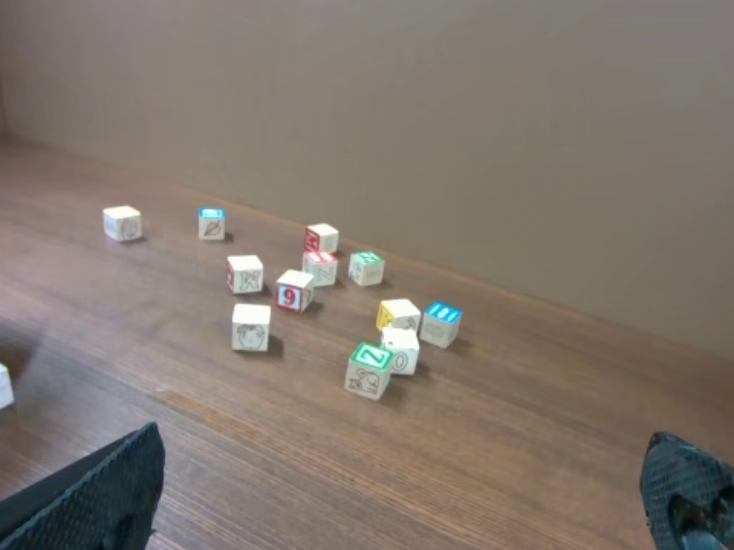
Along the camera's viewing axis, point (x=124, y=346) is 41 cm out.
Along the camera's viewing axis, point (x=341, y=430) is 36 cm out.
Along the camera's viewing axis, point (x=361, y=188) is 67 cm out.
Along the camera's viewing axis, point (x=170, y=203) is 72 cm out.
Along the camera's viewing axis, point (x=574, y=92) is 52 cm out.
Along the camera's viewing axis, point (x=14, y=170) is 75 cm out.
